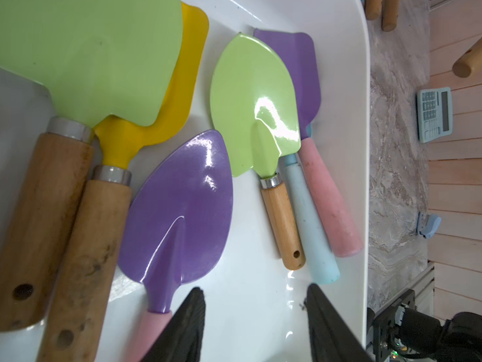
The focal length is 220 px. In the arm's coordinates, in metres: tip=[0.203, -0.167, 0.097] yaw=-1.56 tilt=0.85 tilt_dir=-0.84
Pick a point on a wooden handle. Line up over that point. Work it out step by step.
Wooden handle: at (21, 282)
Going straight down, the gripper lands at: (188, 254)
Error right in the image ≈ -0.078 m
Error up in the image ≈ 0.008 m (measured parallel to the ground, though from here the point appears below the landing spot)
Image right, in the arm's axes = (cos(yaw), sin(yaw)) = (cos(-1.56), sin(-1.56)) = (0.011, -1.000)
Image up, in the arm's axes = (-sin(yaw), cos(yaw)) = (1.000, 0.011)
Move = error right · image right + error up · image up = -0.078 · (0.011, -1.000) + 0.008 · (1.000, 0.011) = (0.007, 0.078) m
Target = tip + move = (0.203, -0.167) + (0.007, 0.078) = (0.210, -0.089) m
Distance to move = √(0.007² + 0.078²) = 0.078 m
Lined up already (within 0.02 m)? 0.078 ≥ 0.02, so no
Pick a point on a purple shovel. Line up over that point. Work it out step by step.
Purple shovel: at (182, 206)
Going straight down, the gripper lands at: (188, 254)
Error right in the image ≈ -0.007 m
Error up in the image ≈ 0.031 m
Image right, in the arm's axes = (cos(yaw), sin(yaw)) = (cos(-1.56), sin(-1.56)) = (0.011, -1.000)
Image up, in the arm's axes = (-sin(yaw), cos(yaw)) = (1.000, 0.011)
Move = error right · image right + error up · image up = -0.007 · (0.011, -1.000) + 0.031 · (1.000, 0.011) = (0.031, 0.007) m
Target = tip + move = (0.203, -0.167) + (0.031, 0.007) = (0.234, -0.160) m
Distance to move = √(0.031² + 0.007²) = 0.032 m
Lined up already (within 0.02 m)? 0.032 ≥ 0.02, so no
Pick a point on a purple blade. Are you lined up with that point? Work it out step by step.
Purple blade: at (292, 46)
Going straight down, the gripper lands at: (188, 254)
Error right in the image ≈ 0.097 m
Error up in the image ≈ 0.168 m
Image right, in the arm's axes = (cos(yaw), sin(yaw)) = (cos(-1.56), sin(-1.56)) = (0.011, -1.000)
Image up, in the arm's axes = (-sin(yaw), cos(yaw)) = (1.000, 0.011)
Move = error right · image right + error up · image up = 0.097 · (0.011, -1.000) + 0.168 · (1.000, 0.011) = (0.169, -0.095) m
Target = tip + move = (0.203, -0.167) + (0.169, -0.095) = (0.372, -0.262) m
Distance to move = √(0.169² + (-0.095)²) = 0.194 m
Lined up (within 0.02 m)? 0.194 ≥ 0.02, so no
